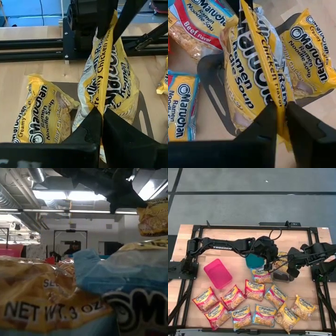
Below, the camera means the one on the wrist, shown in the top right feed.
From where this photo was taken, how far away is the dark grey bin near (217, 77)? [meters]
The camera is 0.303 meters from the dark grey bin near (217, 77).
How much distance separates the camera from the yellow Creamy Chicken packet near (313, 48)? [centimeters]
Roughly 21.2 centimeters.
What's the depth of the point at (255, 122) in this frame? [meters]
It's about 0.072 meters away.
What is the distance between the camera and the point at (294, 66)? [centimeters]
Roughly 25.4 centimeters from the viewpoint.
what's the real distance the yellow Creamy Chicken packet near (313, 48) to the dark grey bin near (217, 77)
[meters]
I'd say 0.185 meters.
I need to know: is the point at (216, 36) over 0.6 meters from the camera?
no
